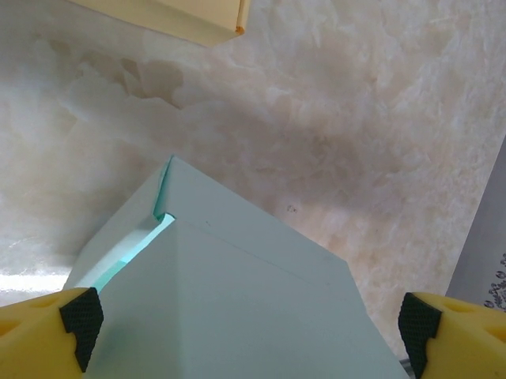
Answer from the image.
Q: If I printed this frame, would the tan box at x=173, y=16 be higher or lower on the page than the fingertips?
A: Higher.
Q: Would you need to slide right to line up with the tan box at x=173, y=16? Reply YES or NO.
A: NO
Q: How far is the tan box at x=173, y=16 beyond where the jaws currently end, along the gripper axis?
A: 117 mm.
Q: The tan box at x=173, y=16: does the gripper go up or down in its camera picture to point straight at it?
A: Go up.
